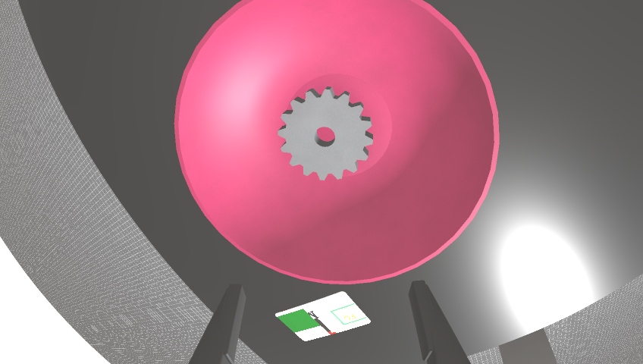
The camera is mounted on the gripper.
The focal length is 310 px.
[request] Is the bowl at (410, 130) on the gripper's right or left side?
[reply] right
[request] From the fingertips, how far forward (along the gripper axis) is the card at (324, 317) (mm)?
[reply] 94 millimeters
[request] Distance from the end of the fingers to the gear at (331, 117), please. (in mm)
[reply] 107 millimeters
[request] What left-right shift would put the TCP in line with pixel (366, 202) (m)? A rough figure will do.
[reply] 0.03 meters to the right
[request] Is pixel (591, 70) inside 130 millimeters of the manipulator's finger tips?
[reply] no
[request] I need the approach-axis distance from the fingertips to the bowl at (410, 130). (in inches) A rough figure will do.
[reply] 4 inches
